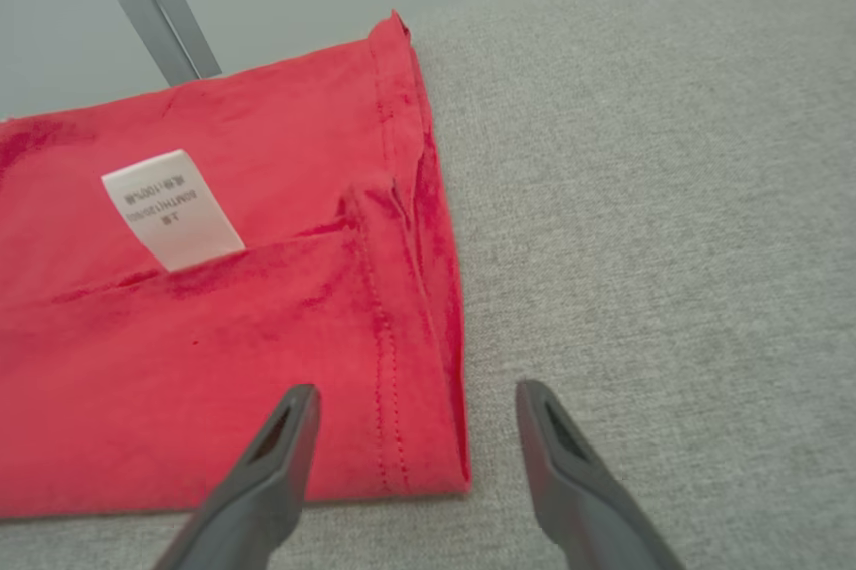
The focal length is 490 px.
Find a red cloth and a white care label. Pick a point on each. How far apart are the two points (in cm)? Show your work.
Red cloth: at (49, 378), depth ~ 15.9 cm
White care label: at (160, 193), depth ~ 13.5 cm
Offset across the image ~ 7.1 cm
Depth offset = 15.9 - 13.5 = 2.4 cm
Straight-line distance = sqrt(offset across the image**2 + depth offset**2) = sqrt(7.1**2 + 2.4**2) = 7.5 cm
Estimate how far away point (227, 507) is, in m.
0.075
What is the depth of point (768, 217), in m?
0.140
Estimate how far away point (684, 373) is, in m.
0.120
